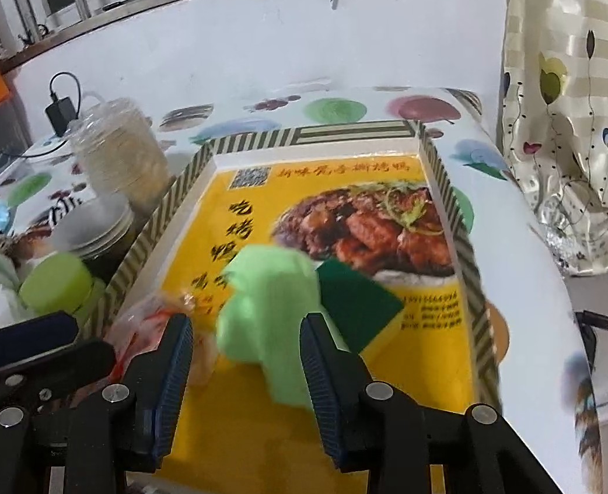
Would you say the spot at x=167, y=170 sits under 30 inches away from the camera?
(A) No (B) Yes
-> B
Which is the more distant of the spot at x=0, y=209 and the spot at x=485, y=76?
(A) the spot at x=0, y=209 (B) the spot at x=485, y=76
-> B
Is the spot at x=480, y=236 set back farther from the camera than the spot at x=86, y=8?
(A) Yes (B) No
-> B
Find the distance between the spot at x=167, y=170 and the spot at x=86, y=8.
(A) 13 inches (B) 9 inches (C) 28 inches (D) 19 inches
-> D
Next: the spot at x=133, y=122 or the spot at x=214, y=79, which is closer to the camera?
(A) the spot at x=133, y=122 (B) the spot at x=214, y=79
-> A
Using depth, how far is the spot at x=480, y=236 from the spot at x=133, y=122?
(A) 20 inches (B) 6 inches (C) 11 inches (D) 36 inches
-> C
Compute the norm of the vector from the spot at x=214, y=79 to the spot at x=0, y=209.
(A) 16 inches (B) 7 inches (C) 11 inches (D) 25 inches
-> A
